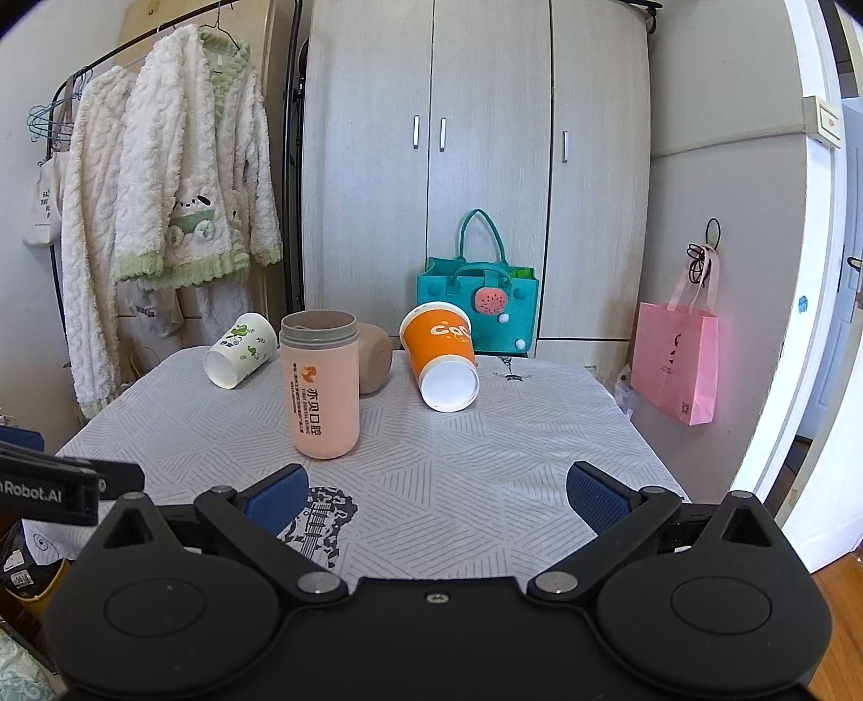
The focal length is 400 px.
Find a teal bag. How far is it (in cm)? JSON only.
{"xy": [478, 302], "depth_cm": 93.6}
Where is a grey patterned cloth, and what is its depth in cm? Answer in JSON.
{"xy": [486, 459], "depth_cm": 33.6}
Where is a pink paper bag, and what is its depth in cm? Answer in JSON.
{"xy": [677, 359], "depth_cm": 86.9}
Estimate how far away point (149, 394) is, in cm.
39.7
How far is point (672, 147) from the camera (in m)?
0.921
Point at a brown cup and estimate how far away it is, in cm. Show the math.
Location: (375, 356)
Edges: (374, 325), (377, 391)
Apparent span = sqrt((377 - 374)^2 + (391 - 325)^2) = 66 px
True span ≈ 7.1 cm
Distance = focal length * true span / apparent span = 400 * 7.1 / 66 = 43.0 cm
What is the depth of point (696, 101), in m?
0.739
